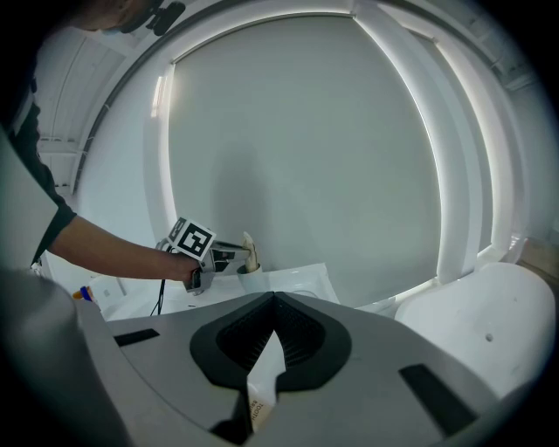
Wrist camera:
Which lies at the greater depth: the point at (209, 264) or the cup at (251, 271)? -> cup at (251, 271)
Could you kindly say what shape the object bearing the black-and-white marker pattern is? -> A cube
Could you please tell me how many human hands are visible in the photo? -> One hand
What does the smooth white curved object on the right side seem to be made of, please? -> It looks like plastic
